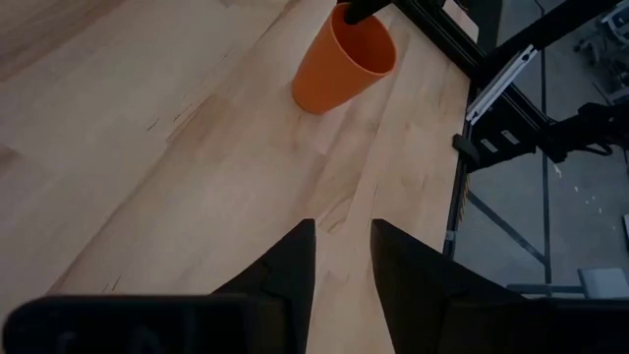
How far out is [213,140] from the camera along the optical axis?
0.984 ft

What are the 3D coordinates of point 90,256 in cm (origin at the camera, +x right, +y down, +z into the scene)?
(-16.0, 5.4, 22.4)

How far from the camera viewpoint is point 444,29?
600mm

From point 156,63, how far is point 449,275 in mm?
318

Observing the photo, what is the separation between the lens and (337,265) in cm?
32.4

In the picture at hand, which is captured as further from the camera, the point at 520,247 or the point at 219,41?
the point at 520,247

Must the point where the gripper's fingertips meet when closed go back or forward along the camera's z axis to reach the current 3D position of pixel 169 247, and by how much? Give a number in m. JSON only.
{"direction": "forward", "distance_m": 0.142}

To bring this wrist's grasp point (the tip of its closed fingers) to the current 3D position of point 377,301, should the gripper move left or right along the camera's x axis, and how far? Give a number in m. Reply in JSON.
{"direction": "right", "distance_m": 0.054}

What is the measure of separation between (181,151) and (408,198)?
0.904 ft

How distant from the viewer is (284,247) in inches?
3.18

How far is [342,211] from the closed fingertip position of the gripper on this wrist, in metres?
0.24

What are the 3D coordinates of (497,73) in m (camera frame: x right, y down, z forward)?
(0.336, -0.199, 0.586)

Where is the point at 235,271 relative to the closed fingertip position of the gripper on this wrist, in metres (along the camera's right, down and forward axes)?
(-0.080, 0.059, 0.161)

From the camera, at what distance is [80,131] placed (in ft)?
0.81

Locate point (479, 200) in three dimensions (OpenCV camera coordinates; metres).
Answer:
(1.006, 0.123, 1.962)

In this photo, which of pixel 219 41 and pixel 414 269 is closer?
pixel 414 269

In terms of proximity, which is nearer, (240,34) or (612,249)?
(240,34)

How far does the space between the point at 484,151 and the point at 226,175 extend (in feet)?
2.01

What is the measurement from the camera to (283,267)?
2.72 inches

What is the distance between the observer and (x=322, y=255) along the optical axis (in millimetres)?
319

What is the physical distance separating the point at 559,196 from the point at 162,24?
122.80 inches

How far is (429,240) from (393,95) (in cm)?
21.1

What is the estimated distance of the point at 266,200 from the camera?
308 mm

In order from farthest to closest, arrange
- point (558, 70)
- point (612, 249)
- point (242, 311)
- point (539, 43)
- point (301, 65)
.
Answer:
1. point (558, 70)
2. point (612, 249)
3. point (539, 43)
4. point (301, 65)
5. point (242, 311)

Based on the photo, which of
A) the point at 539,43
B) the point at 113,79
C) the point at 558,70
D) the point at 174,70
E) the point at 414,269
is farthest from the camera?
the point at 558,70

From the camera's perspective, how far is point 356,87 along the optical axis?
309mm

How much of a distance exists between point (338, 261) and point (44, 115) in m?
0.28
